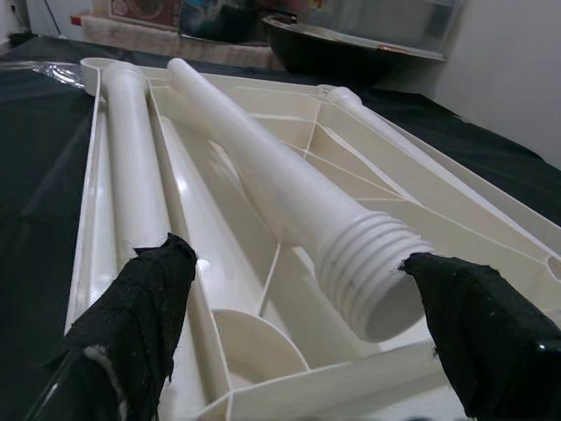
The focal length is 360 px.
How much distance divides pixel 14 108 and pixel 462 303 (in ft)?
1.446

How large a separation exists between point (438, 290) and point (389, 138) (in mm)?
275

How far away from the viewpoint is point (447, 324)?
8.3 cm

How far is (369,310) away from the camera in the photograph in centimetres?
11.1

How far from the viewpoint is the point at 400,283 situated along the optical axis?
107 mm

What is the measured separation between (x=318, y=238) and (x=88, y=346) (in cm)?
8.8

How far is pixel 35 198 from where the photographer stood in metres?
0.243

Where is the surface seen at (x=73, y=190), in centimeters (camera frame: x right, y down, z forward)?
(-15.2, -1.5, 25.9)

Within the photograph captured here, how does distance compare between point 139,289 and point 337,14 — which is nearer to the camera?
point 139,289

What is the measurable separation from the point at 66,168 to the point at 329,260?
25.0 cm

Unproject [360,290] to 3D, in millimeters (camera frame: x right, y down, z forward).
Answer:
(25, 25, 113)

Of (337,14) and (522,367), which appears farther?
(337,14)

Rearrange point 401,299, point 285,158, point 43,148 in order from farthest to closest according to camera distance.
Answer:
point 43,148
point 285,158
point 401,299

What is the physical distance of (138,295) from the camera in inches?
2.69

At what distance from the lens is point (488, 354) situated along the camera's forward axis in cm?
6.9

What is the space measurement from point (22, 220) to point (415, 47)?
0.815 meters

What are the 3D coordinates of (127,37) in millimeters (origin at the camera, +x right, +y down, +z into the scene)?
(-419, -470, 959)

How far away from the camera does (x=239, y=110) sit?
24.6 centimetres

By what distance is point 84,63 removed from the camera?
0.437 metres

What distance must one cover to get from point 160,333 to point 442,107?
85.3 centimetres

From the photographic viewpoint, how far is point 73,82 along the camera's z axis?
45.8 cm

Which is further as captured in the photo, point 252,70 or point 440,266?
point 252,70

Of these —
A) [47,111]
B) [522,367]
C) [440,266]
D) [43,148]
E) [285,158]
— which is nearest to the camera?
[522,367]
